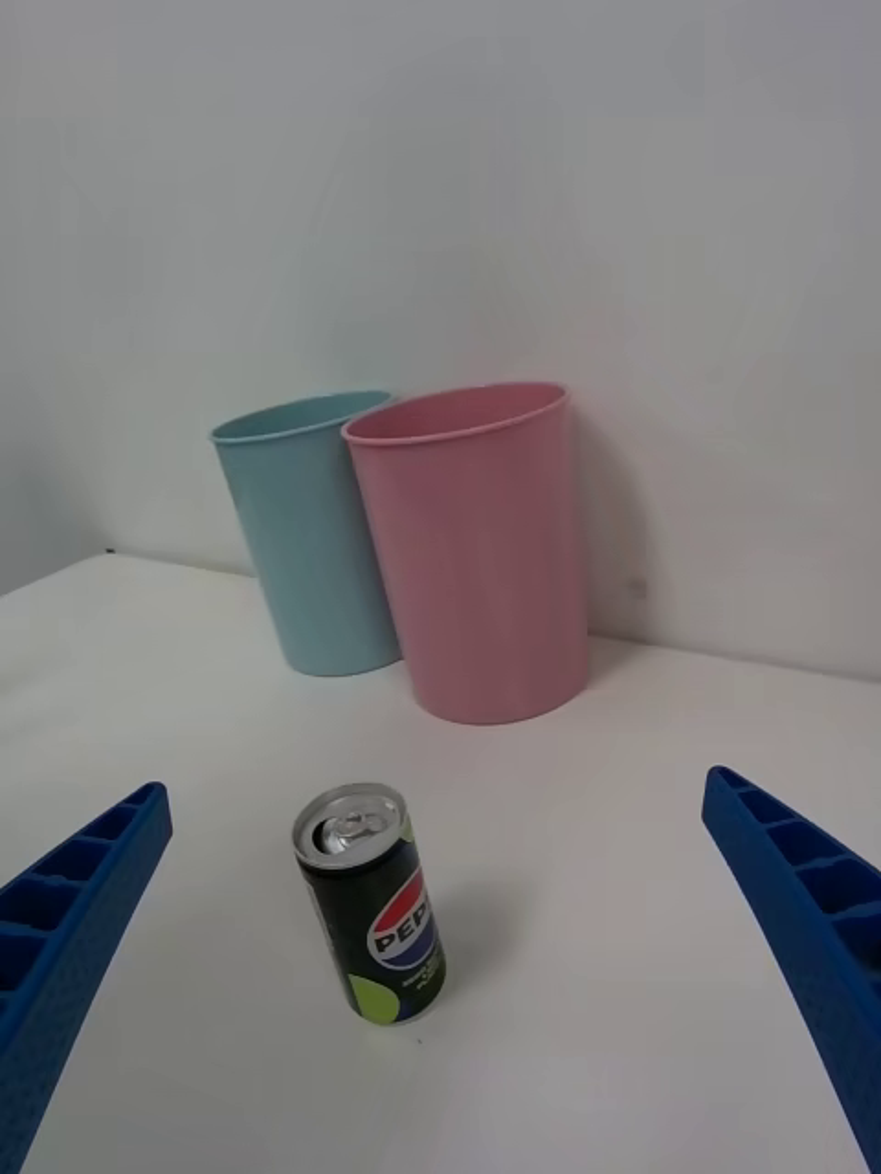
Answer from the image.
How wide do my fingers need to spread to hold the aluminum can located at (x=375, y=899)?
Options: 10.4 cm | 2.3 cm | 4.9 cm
4.9 cm
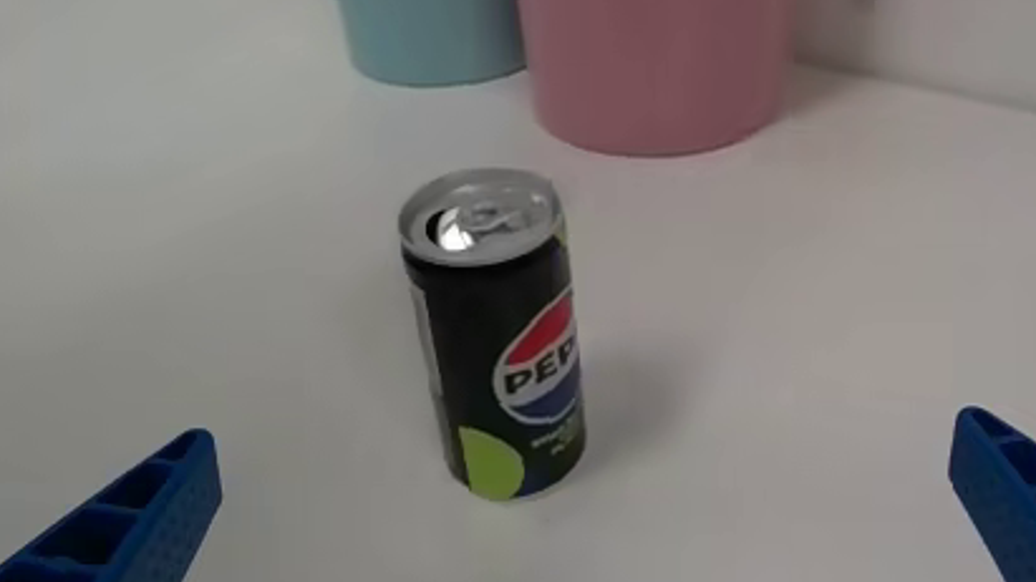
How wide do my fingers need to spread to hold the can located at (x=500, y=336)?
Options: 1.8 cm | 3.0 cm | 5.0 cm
5.0 cm
